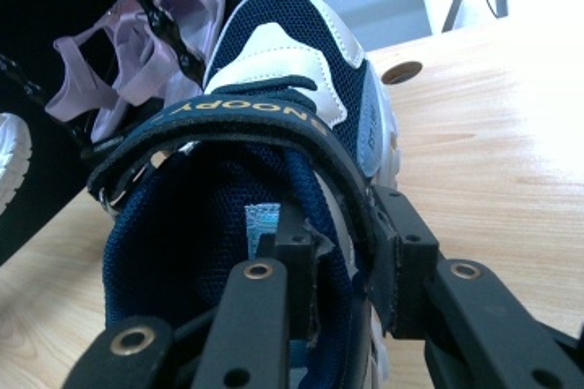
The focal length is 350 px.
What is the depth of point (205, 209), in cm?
12.2
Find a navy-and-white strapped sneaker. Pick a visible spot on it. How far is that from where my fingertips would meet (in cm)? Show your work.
Where the fingertips would meet: at (338, 214), depth ≈ 11.2 cm
Navy-and-white strapped sneaker: at (286, 132), depth ≈ 8.5 cm
Forward = object depth - fingertip depth = 8.5 - 11.2 = -2.7 cm
Right of the fingertips ≈ -1.5 cm
Down from the fingertips ≈ -2.1 cm
Distance = √(forward² + right² + down²) = √((-2.7)² + (-1.5)² + (-2.1)²) = 3.7 cm
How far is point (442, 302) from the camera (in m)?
0.07
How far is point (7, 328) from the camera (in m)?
0.41
